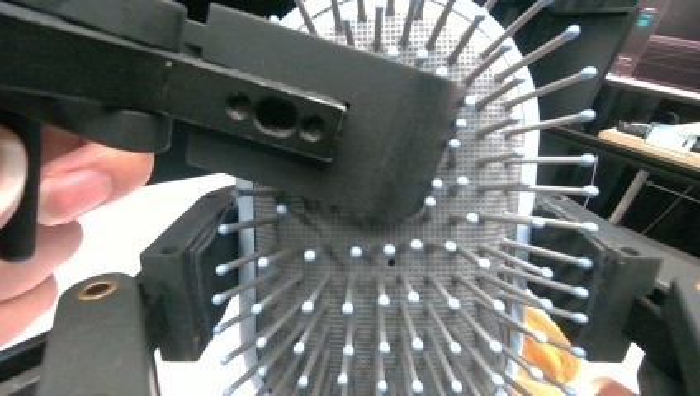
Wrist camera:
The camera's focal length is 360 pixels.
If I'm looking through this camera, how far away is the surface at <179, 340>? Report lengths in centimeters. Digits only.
7.0

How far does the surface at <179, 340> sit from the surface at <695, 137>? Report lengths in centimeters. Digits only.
130.0

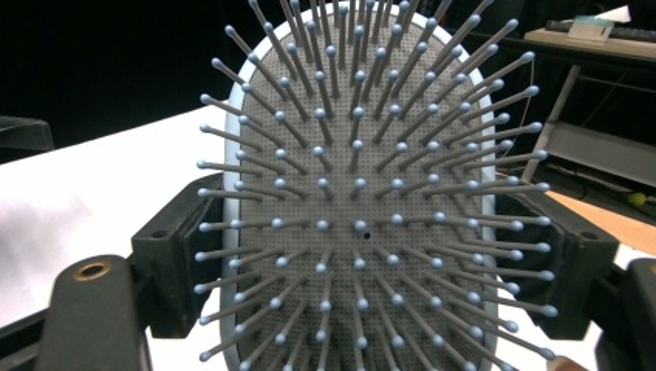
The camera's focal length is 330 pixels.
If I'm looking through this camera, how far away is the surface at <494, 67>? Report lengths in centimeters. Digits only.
144.5

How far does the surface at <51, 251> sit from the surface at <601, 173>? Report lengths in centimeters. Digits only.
184.7

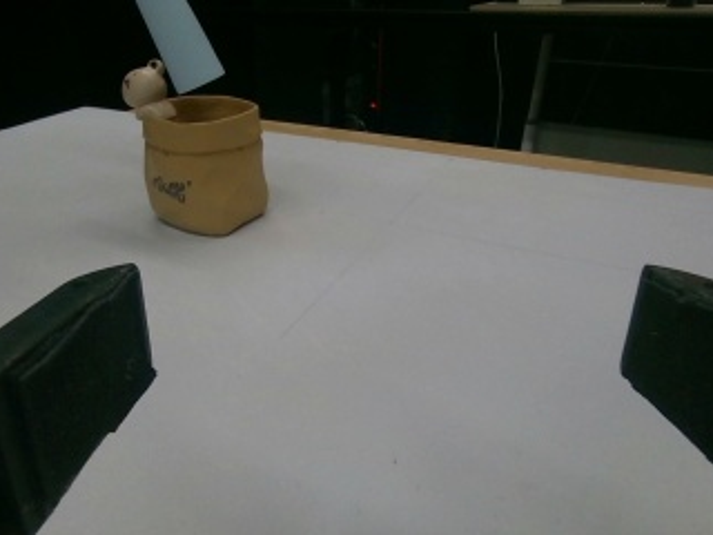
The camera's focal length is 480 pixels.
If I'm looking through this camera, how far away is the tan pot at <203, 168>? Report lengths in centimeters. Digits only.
29.0

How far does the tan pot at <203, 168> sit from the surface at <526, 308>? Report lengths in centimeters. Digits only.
20.2

